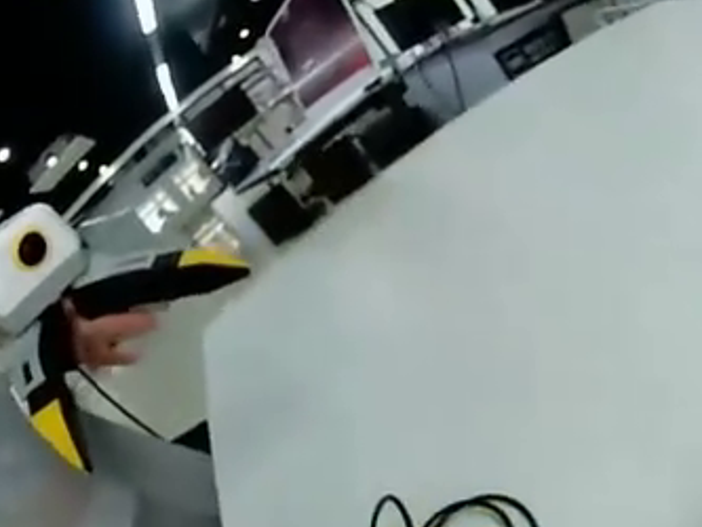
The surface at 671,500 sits 9 cm from the camera.
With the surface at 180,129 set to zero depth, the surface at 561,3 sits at -262 cm.
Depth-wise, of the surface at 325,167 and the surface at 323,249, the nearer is the surface at 323,249.
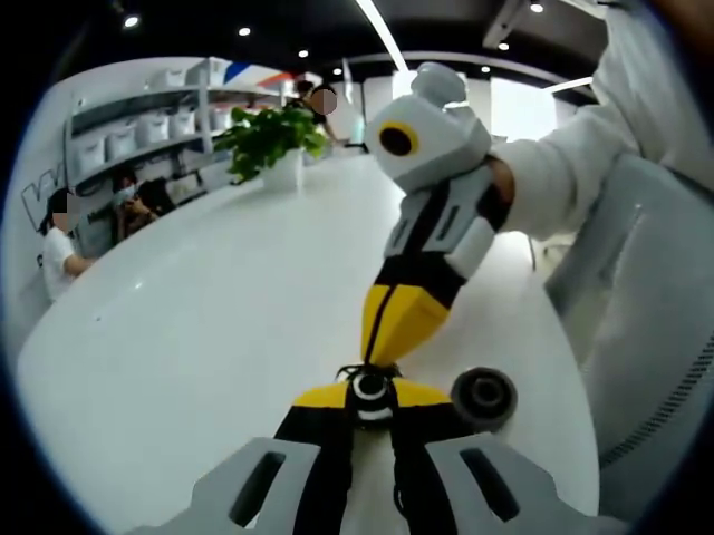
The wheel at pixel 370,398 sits 11 cm from the camera.
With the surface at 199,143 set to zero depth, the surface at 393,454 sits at -157 cm.
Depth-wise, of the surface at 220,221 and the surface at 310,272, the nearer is the surface at 310,272.
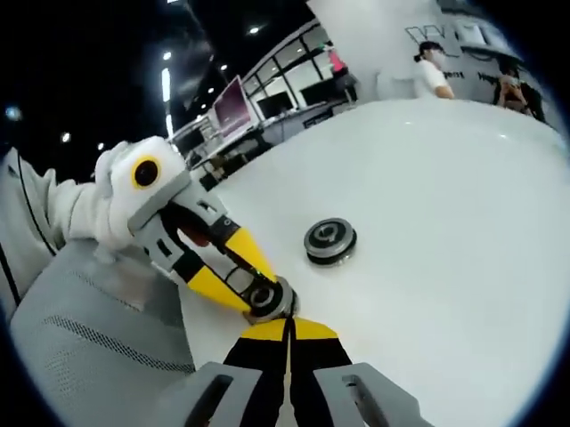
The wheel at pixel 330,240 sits 14 cm from the camera.
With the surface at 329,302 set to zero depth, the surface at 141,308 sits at 10 cm.
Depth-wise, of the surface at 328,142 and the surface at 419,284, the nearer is the surface at 419,284.
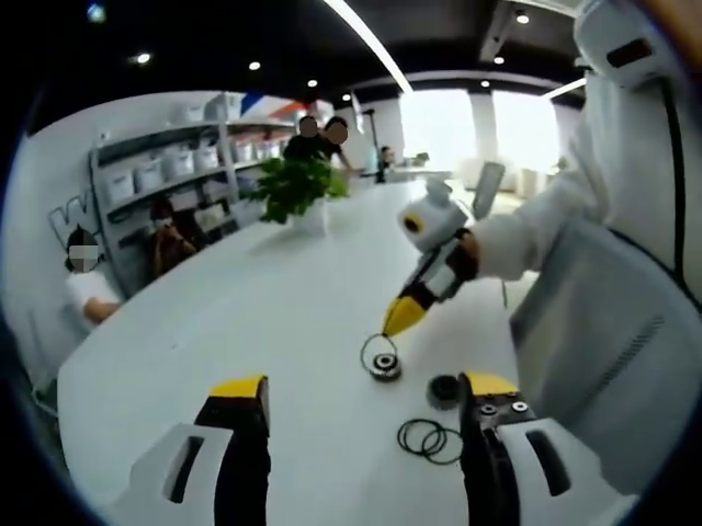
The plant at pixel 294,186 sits 72 cm from the camera.
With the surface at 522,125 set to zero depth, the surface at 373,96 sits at 98 cm.
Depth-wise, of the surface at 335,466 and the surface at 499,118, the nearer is the surface at 335,466.
